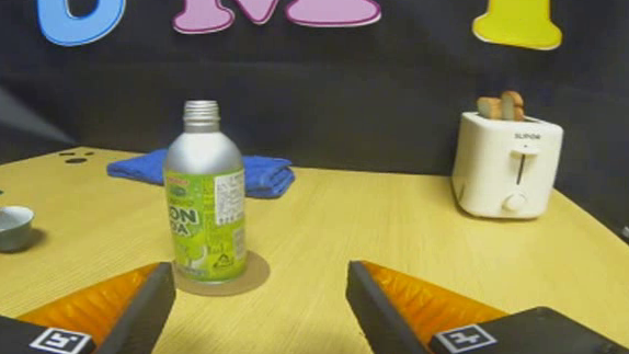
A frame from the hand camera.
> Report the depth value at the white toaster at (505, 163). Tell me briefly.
The camera sees the white toaster at (505, 163) at a depth of 387 millimeters.
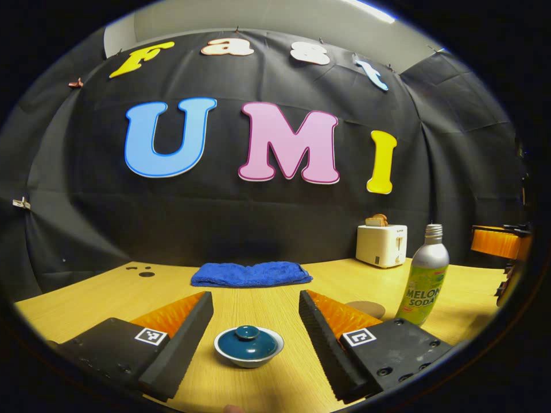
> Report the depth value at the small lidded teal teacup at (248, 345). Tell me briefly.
The camera sees the small lidded teal teacup at (248, 345) at a depth of 144 millimeters.
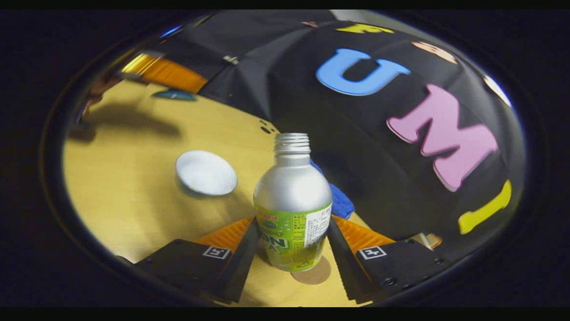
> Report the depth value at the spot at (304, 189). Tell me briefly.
The camera sees the spot at (304, 189) at a depth of 101 millimeters.
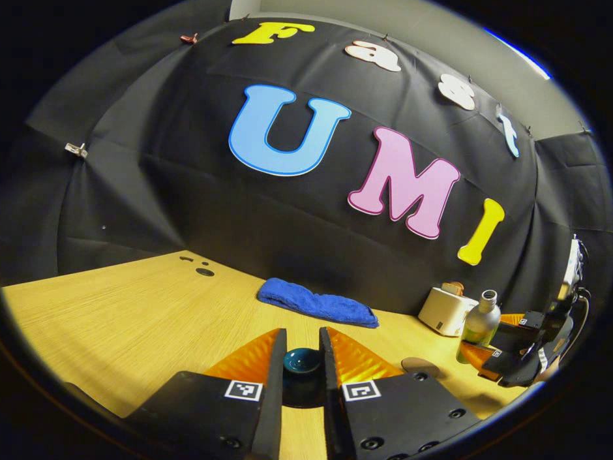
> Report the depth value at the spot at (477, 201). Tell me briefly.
The camera sees the spot at (477, 201) at a depth of 664 millimeters.
